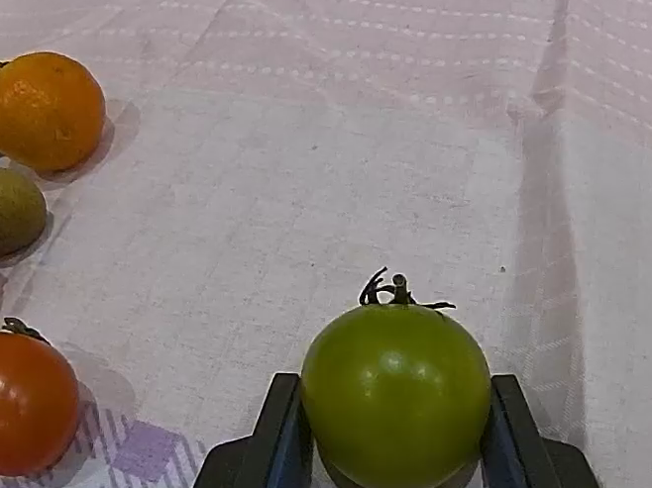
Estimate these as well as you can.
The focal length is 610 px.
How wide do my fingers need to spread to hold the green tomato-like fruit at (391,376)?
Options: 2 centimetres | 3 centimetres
3 centimetres
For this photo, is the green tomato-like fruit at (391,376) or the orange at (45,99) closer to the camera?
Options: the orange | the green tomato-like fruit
the green tomato-like fruit
